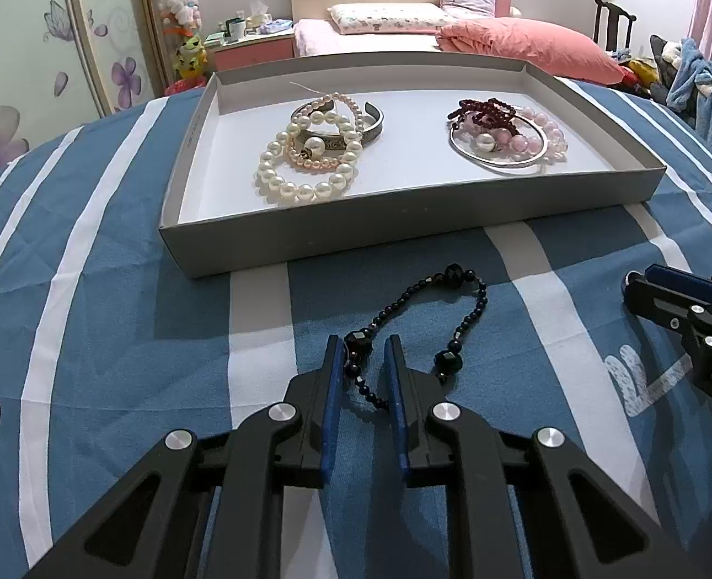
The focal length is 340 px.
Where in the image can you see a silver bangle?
(509, 136)

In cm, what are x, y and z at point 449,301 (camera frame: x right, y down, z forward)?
(4.0, 0.5, 14.4)

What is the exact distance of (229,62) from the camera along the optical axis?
4.729ft

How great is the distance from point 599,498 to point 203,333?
147mm

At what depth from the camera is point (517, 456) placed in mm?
67

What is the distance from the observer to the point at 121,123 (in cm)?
26.5

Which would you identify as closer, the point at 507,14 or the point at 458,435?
the point at 458,435

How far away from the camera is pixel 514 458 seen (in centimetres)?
6.7

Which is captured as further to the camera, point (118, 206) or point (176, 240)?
point (118, 206)

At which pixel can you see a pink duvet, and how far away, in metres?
(520, 47), 0.852 metres

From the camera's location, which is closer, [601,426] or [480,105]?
[601,426]

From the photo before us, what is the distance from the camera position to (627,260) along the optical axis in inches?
6.14

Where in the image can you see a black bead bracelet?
[421,334]

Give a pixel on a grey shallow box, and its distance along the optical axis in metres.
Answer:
(404, 229), 0.154 metres

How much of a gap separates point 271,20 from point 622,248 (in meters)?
2.086

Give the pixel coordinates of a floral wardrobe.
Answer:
(7, 42)

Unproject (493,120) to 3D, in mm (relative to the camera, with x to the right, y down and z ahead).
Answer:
(98, -119, 207)

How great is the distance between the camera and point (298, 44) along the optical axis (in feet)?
4.565

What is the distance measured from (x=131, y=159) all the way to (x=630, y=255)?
36.8 cm

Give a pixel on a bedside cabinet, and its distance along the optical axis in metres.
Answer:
(255, 47), 1.405 metres

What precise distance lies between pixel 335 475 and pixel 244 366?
0.179ft

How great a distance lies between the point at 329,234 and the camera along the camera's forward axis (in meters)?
0.146

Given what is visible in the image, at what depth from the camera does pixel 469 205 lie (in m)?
0.149
